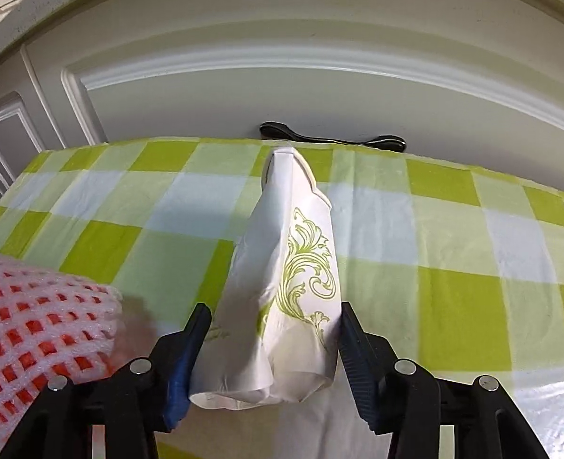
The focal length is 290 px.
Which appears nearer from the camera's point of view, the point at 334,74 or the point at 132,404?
the point at 132,404

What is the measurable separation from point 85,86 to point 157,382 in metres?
0.332

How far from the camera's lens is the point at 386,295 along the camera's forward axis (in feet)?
0.448

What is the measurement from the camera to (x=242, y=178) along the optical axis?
0.659 ft

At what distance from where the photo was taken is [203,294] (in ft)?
0.469

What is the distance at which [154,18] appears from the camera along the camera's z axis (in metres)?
0.181

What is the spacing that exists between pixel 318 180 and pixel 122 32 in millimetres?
226

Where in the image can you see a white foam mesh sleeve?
(10, 338)

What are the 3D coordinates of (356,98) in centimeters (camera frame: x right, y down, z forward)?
(6.0, -10.4, 21.2)

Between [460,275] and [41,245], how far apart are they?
0.294m

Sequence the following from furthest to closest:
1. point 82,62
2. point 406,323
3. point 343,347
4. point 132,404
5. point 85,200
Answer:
point 82,62, point 85,200, point 406,323, point 343,347, point 132,404

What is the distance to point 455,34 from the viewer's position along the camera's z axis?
0.145 metres

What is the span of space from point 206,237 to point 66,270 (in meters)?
0.105

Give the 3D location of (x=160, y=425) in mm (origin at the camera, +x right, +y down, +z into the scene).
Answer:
(-32, 52, 60)

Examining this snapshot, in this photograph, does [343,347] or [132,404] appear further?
[343,347]

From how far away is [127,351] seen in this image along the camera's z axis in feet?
0.403

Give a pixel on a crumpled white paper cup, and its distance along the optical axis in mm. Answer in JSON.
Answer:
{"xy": [284, 286], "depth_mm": 95}

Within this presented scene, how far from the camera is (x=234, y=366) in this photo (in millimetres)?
77

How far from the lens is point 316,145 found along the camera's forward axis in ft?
0.727
